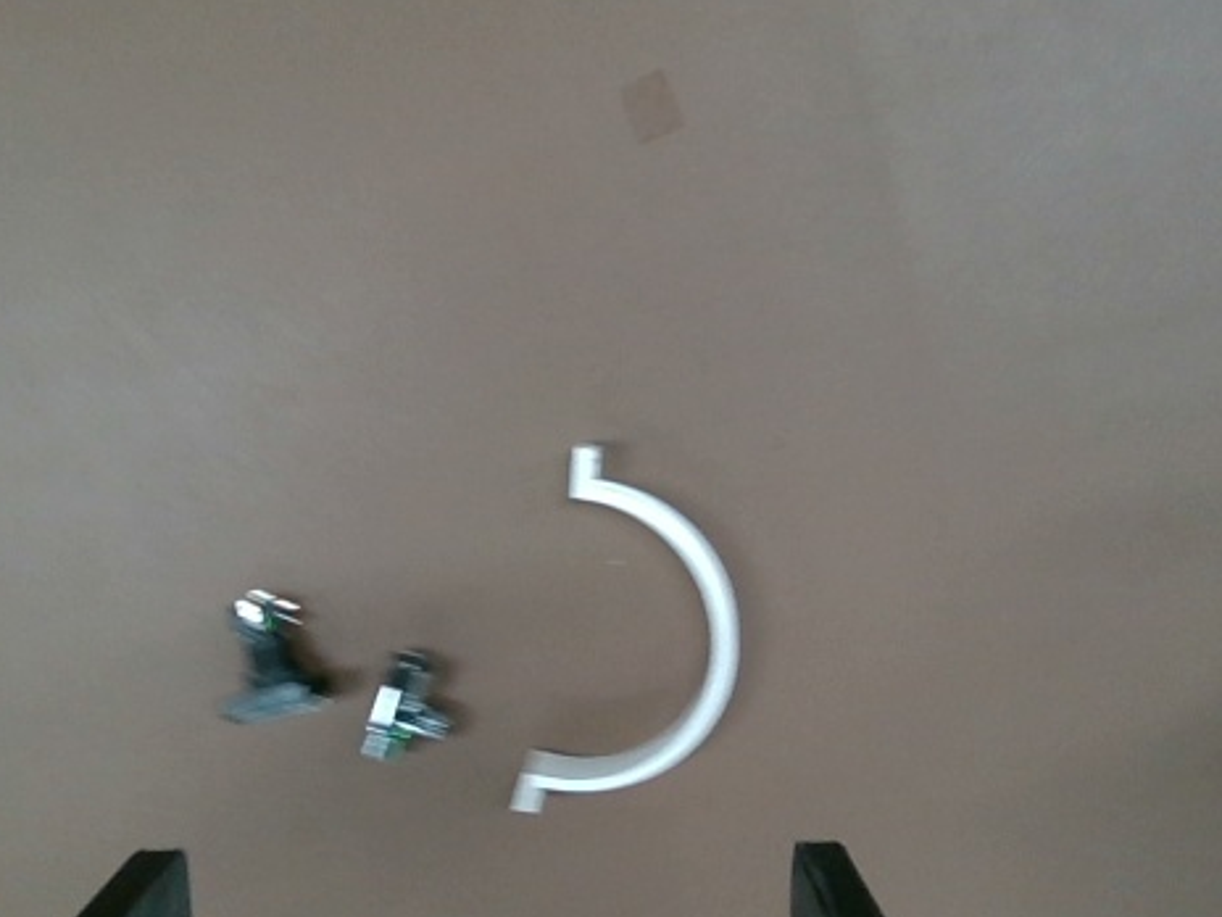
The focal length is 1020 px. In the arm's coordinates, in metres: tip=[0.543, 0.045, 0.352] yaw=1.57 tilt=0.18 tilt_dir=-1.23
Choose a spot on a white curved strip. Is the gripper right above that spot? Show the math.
White curved strip: pixel (722, 631)
Going straight down, the gripper lands at: (657, 506)
Offset right in the image ≈ 0.031 m
Offset up in the image ≈ -0.062 m
Image right, in the arm's axes = (cos(yaw), sin(yaw)) = (cos(1.57), sin(1.57)) = (0.001, 1.000)
Image up, in the arm's axes = (-sin(yaw), cos(yaw)) = (-1.000, 0.001)
Move = offset right * image right + offset up * image up = 0.031 * (0.001, 1.000) + (-0.062) * (-1.000, 0.001) = (0.062, 0.031) m
Target = tip + move = (0.543, 0.045) + (0.062, 0.031) = (0.605, 0.076) m
Distance to move = sqrt(0.062^2 + 0.031^2) = 0.069 m
Lined up (within 0.02 m)? 0.069 >= 0.02, so no
